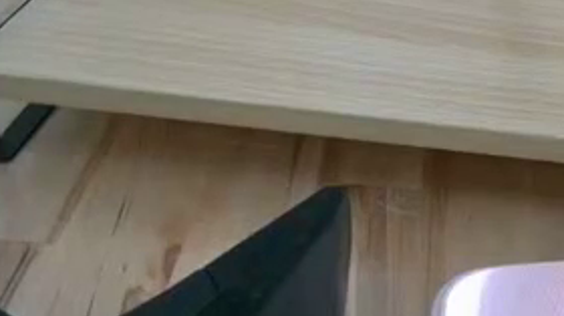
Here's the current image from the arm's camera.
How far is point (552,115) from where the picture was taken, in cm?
24.3 cm
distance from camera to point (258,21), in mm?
294 mm
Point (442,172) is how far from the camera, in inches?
11.2 in
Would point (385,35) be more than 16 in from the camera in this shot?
no
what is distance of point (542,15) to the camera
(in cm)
29.7 cm
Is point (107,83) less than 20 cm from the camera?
no
